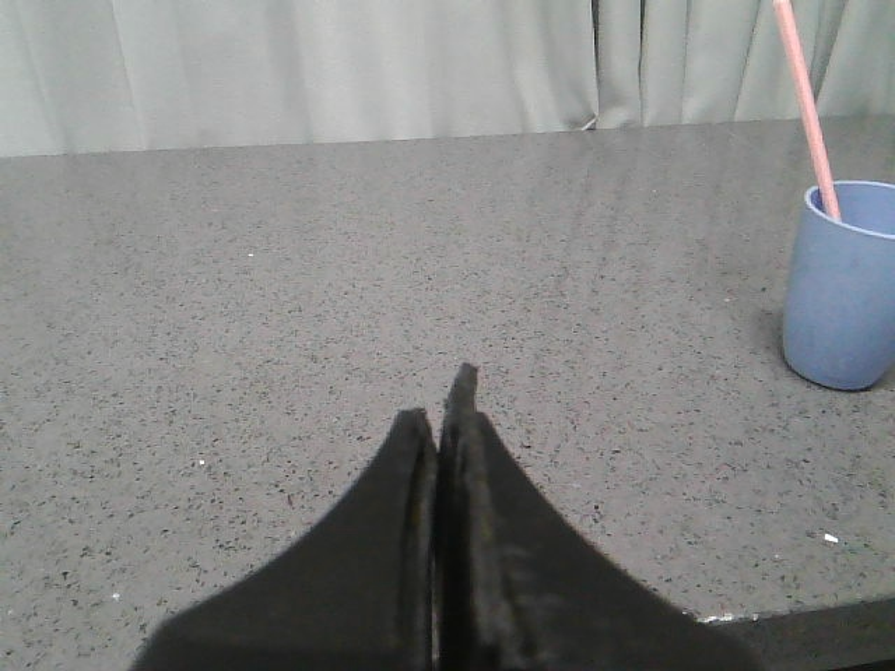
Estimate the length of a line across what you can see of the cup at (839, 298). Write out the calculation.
True size ≈ 12.1 cm
Edges: (839, 182), (839, 389)
Size in pixels = 389 − 182 = 207 px
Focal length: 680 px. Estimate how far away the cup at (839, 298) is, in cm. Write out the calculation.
Distance = focal length × true size ÷ size in pixels = 680 × 12.1 ÷ 207 = 39.7 cm
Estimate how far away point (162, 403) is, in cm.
40.3
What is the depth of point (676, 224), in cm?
60.9
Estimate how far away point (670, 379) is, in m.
0.418
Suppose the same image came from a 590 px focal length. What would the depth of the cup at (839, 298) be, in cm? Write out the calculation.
Distance = focal length × true size ÷ size in pixels = 590 × 12.1 ÷ 207 = 34.5 cm
